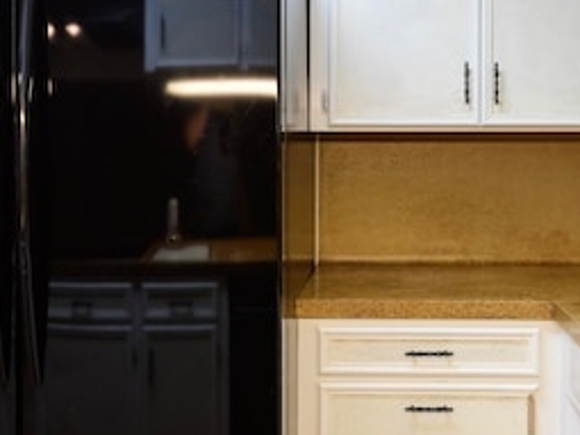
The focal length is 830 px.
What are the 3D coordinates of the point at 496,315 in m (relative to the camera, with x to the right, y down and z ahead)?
(0.52, 0.24, 2.03)

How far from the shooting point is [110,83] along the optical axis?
70.7 inches

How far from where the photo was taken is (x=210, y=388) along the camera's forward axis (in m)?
1.85

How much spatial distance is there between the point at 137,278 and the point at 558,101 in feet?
4.09

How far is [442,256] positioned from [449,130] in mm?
475

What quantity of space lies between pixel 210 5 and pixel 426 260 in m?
1.21

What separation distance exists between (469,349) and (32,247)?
1044 millimetres

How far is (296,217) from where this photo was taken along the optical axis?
2108 mm

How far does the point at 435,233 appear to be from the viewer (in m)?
2.64

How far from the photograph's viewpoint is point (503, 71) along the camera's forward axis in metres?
2.25

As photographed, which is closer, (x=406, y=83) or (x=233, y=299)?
(x=233, y=299)

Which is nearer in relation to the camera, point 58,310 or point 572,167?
point 58,310

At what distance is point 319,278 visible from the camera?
239cm

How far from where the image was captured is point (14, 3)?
1793 millimetres

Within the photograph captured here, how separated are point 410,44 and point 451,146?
0.46 metres

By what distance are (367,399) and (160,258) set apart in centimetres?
65

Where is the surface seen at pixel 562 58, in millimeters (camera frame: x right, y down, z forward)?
(768, -447, 2233)

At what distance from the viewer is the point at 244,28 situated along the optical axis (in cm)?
177

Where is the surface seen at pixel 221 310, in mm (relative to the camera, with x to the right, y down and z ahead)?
(-142, 197, 1830)

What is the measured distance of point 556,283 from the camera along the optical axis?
7.38 feet
